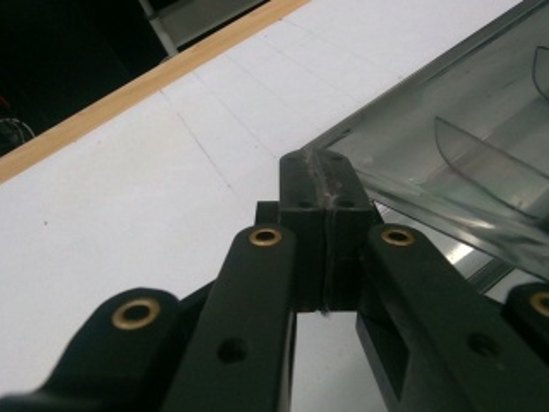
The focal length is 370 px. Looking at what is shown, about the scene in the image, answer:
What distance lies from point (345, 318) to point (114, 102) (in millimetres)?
340

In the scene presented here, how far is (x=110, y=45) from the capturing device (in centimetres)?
138.7

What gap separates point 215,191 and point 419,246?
0.15 metres

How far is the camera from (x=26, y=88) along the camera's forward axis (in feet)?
5.13

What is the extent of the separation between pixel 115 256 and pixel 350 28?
0.23 meters

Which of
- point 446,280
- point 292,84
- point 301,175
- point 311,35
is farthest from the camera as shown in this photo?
point 311,35

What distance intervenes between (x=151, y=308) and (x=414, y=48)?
0.792 ft

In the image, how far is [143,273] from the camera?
0.19 metres

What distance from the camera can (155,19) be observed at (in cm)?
140.5

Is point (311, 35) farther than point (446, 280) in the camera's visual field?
Yes

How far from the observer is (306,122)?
22.6 cm

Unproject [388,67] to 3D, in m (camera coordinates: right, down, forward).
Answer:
(0.073, -0.089, 0.235)

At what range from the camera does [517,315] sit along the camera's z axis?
5.9 centimetres

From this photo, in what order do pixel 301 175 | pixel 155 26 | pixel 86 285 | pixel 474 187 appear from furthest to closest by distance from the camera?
pixel 155 26
pixel 86 285
pixel 474 187
pixel 301 175

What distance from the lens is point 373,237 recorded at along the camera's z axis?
0.264 feet

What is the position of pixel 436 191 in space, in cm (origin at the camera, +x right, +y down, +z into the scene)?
(7.2, -0.6, 16.2)

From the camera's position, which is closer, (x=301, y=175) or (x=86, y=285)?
(x=301, y=175)

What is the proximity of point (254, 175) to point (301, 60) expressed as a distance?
115 mm

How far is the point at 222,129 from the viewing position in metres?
0.25

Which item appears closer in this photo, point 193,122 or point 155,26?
point 193,122

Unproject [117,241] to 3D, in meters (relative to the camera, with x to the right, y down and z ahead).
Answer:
(-0.088, 0.020, 0.214)

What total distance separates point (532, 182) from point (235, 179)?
14.5 cm

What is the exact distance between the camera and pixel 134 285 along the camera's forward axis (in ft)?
0.61
